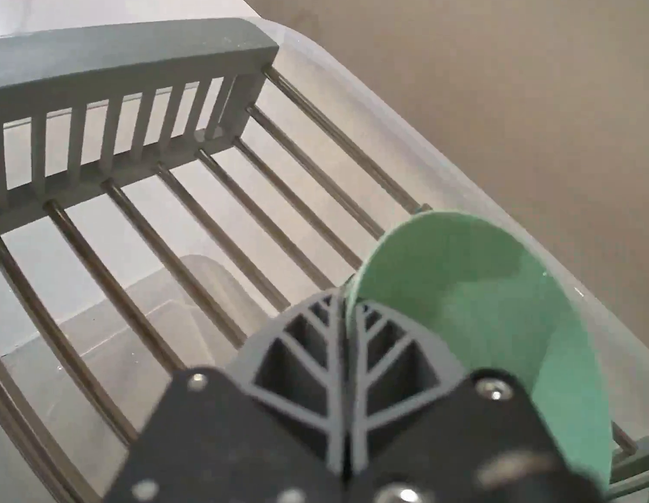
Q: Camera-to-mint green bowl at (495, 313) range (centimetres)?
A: 18.3 centimetres
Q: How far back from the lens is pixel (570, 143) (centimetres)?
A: 74.9 centimetres
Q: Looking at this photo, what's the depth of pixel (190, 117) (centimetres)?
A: 24.7 centimetres
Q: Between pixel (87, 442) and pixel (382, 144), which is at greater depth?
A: pixel (87, 442)
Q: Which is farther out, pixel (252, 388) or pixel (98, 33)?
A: pixel (98, 33)
